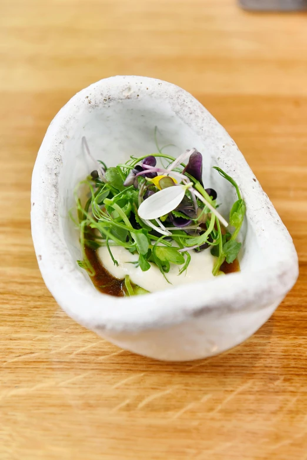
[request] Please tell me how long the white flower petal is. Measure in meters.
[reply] 0.025 m end to end.
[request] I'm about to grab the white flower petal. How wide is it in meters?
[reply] I'd estimate 0.011 m.
